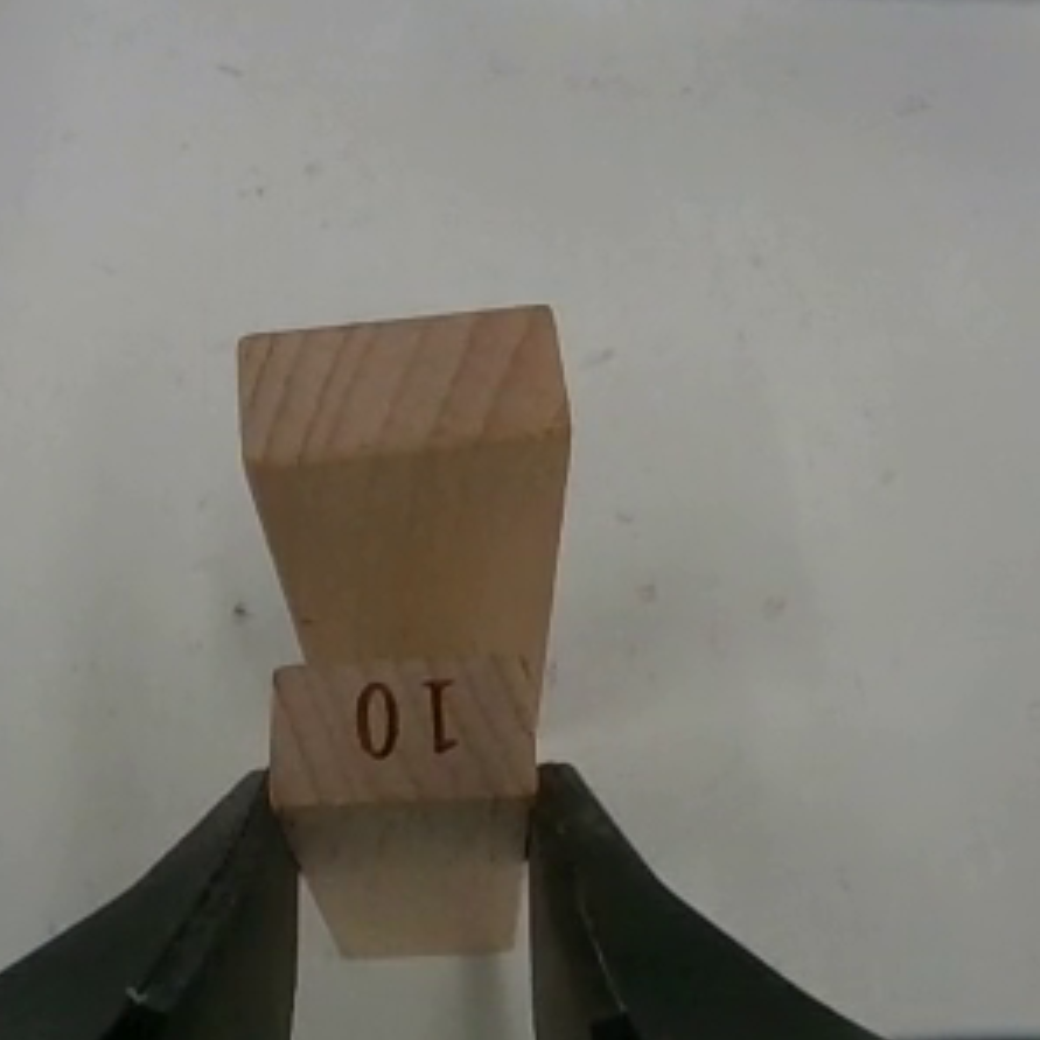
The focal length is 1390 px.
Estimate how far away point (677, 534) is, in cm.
21.7
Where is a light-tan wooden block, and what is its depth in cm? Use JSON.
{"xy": [400, 754], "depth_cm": 12.7}
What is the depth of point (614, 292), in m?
0.235
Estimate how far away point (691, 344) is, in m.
0.231
